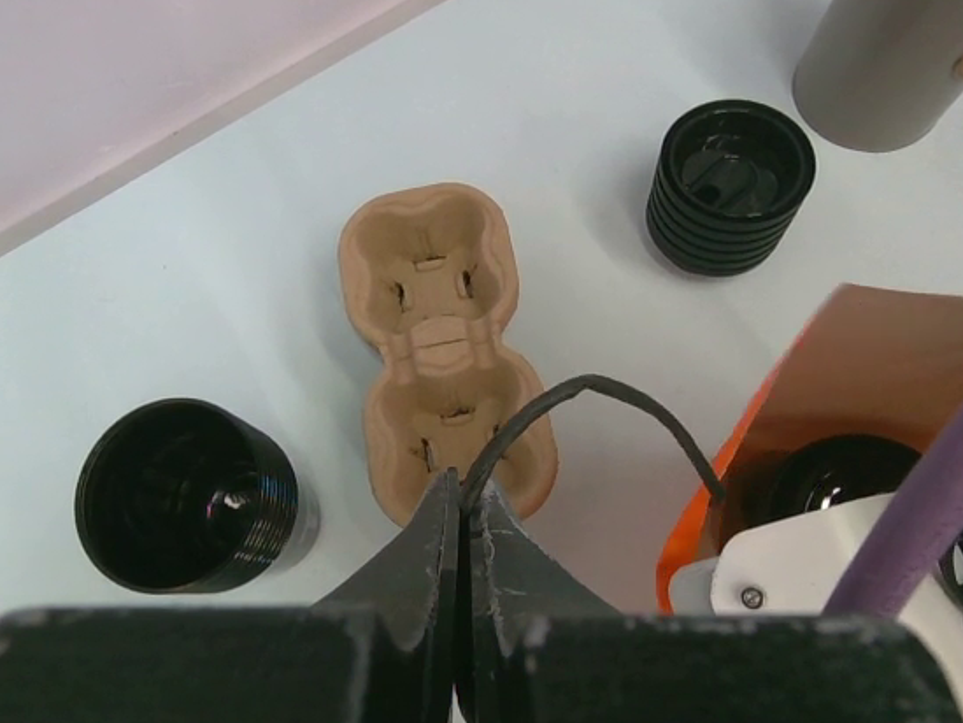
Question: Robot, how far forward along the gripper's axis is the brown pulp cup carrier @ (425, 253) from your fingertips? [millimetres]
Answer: 284

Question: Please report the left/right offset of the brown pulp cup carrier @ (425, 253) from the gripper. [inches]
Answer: 1.1 left

